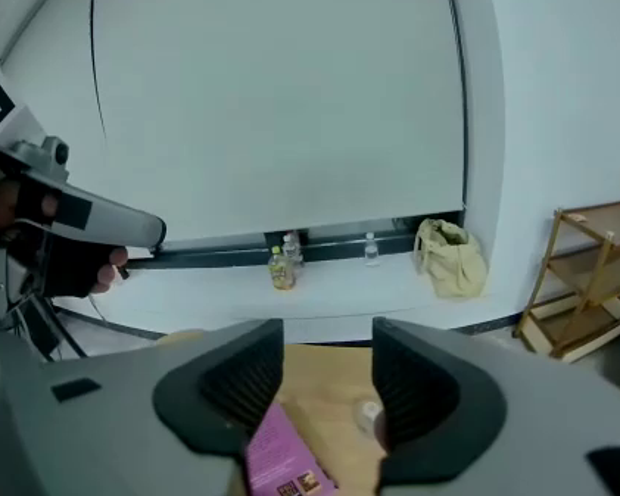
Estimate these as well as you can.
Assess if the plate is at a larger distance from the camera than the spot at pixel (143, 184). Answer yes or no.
This photo doesn't show any plate.

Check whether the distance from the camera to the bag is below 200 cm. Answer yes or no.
yes

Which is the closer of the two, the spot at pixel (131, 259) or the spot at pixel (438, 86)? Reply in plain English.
Measured from the camera, the closer of the spot at pixel (131, 259) and the spot at pixel (438, 86) is the spot at pixel (438, 86).

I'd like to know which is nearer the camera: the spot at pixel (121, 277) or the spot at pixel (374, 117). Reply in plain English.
Between the spot at pixel (121, 277) and the spot at pixel (374, 117), the one that comes first in depth is the spot at pixel (374, 117).

